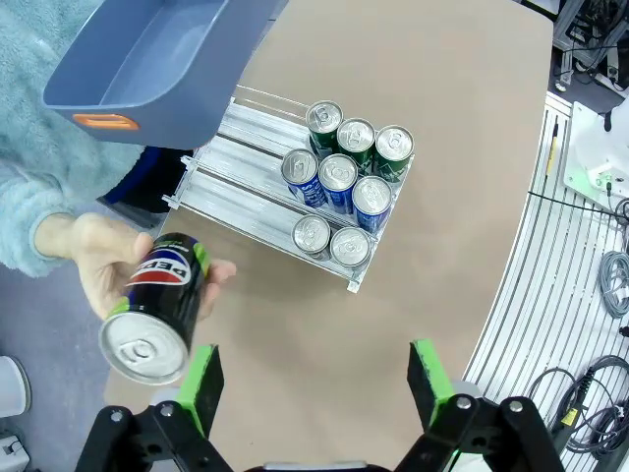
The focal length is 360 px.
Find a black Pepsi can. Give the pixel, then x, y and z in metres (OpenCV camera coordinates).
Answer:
[154, 308], at (-0.086, 0.037, 0.173)

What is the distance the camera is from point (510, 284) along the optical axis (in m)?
0.66

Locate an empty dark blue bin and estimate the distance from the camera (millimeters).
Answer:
[148, 58], 405 millimeters

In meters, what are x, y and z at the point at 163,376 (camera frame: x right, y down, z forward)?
(-0.092, 0.083, 0.189)

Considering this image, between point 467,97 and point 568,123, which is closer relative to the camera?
point 467,97

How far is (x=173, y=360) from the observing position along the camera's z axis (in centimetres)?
18.2

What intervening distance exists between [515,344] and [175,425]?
73.1 centimetres

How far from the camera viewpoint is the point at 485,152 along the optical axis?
57.2 cm

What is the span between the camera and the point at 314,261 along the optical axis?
1.866 feet

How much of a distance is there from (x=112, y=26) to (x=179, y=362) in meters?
0.46

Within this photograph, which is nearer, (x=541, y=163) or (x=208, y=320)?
(x=208, y=320)

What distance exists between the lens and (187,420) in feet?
0.31

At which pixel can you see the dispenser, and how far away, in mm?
(252, 197), 608 mm

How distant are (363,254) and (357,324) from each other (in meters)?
0.16

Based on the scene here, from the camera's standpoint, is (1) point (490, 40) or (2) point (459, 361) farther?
(1) point (490, 40)

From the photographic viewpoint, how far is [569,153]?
66.3 centimetres

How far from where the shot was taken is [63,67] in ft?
1.05

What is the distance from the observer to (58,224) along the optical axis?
283 millimetres

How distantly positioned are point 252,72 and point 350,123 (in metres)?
0.32

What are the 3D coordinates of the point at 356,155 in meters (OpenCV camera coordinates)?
(0.054, -0.111, 0.464)
